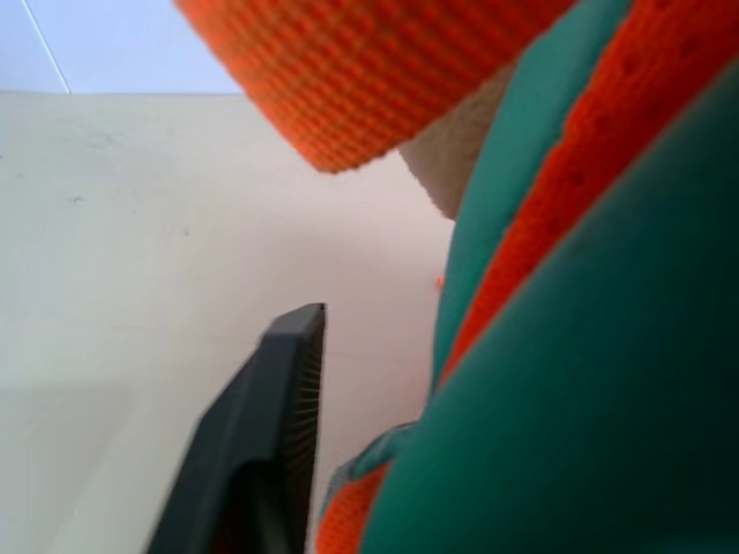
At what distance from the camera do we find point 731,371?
5.2 centimetres

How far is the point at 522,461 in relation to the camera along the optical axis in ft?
0.187

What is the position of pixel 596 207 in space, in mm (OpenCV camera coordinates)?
(31, -9, 61)

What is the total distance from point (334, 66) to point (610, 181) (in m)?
0.041

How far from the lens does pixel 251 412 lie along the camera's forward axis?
0.067 m

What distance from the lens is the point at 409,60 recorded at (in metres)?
0.044

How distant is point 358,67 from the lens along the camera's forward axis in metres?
0.044

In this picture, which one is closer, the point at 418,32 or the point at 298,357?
the point at 418,32

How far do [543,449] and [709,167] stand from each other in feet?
0.134

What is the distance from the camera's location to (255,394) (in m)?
0.069

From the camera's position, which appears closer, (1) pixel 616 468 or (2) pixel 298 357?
(1) pixel 616 468

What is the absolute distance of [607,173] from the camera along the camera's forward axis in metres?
0.062

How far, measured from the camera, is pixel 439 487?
6.1 cm

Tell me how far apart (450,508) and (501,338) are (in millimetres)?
24

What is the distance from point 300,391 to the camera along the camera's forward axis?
72 millimetres

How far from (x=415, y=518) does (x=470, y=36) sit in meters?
0.059

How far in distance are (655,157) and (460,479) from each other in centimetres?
4.9

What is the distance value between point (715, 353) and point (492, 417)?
2.7cm

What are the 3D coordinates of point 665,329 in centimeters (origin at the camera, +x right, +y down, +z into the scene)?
(3.7, 0.6, 5.5)

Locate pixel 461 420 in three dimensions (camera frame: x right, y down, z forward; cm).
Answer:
(1.3, 2.0, 6.2)
